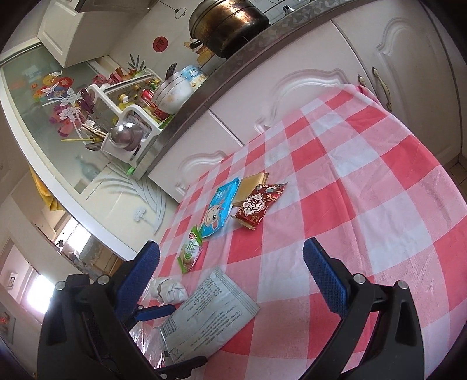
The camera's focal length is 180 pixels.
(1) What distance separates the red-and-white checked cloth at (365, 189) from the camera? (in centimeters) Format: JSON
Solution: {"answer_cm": 13.8}
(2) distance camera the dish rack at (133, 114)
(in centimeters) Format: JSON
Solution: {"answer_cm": 50.5}
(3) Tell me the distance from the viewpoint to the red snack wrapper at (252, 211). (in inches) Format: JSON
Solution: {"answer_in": 9.1}
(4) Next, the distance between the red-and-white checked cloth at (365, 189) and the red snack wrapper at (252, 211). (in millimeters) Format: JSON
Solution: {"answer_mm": 142}
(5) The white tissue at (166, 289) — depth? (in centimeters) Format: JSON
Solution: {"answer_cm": 22.2}
